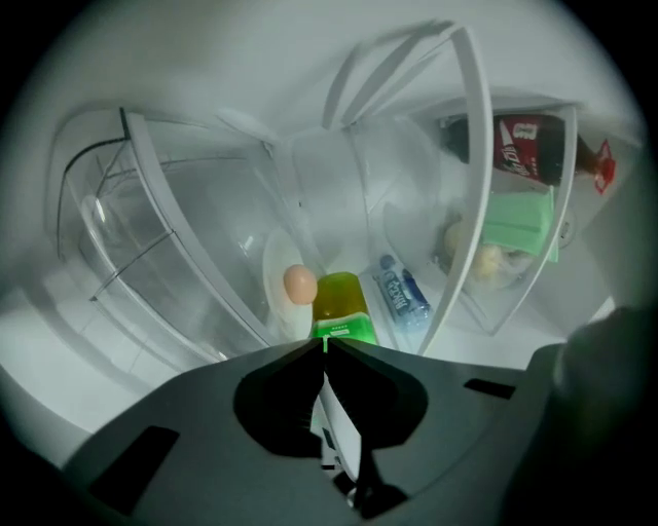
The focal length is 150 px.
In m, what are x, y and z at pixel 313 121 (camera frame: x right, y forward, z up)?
(-0.022, 0.186, 0.217)

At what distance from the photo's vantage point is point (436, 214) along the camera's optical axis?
35.8cm

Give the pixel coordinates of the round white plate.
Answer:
[276,301]

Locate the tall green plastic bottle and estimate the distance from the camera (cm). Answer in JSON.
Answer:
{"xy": [338, 306], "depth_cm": 30.0}

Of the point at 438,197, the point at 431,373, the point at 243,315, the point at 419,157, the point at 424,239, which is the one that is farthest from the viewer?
the point at 424,239

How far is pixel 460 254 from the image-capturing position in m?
0.093

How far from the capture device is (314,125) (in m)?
0.211

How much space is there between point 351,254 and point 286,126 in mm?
326

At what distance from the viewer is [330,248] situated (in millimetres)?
408

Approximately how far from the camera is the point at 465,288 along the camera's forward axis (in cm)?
31.7

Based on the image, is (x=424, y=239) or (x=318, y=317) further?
(x=424, y=239)

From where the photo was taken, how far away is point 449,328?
10.77 inches

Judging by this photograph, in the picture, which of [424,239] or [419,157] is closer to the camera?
[419,157]

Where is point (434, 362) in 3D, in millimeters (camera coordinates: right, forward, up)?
(50, 57, -46)

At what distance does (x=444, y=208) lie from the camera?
34.8 cm

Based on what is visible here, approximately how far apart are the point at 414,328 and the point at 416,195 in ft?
1.014

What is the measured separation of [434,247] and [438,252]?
2.0 centimetres

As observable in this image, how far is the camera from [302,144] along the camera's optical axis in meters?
0.260

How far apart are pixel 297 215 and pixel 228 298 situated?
11.25 inches
